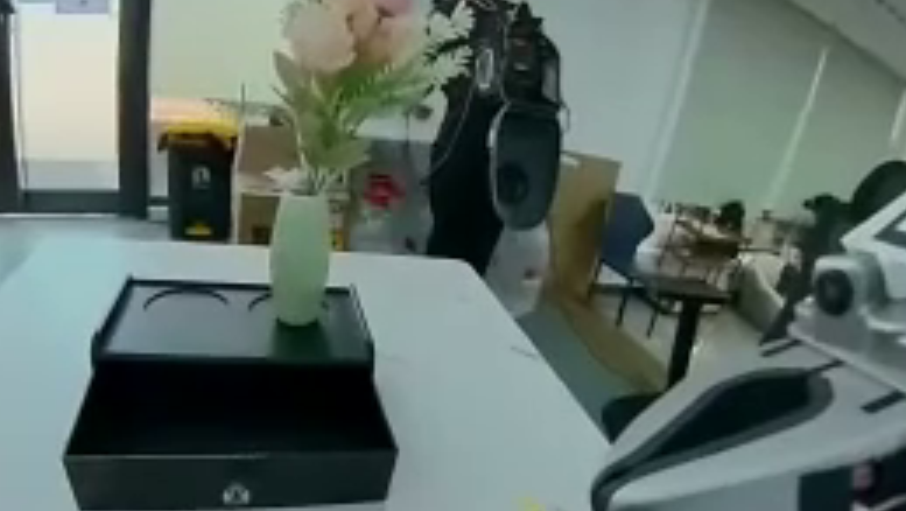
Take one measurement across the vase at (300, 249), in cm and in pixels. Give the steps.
True size ~ 12.2 cm
Endpoints: (300, 194), (300, 323)
Size in the image = 323 - 194 = 129 px
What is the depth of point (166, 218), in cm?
302.2
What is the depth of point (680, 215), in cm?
373.3
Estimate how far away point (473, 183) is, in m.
2.078
